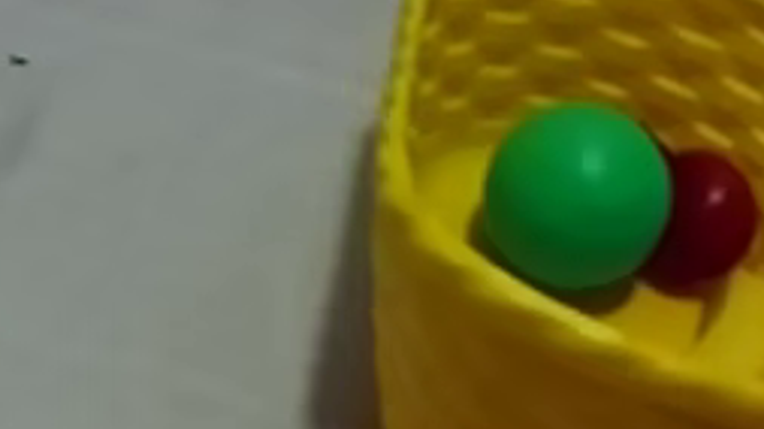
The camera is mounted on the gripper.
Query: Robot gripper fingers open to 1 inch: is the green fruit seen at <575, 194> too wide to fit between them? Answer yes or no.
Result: Yes
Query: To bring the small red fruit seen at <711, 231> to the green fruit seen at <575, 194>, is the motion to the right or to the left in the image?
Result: Left
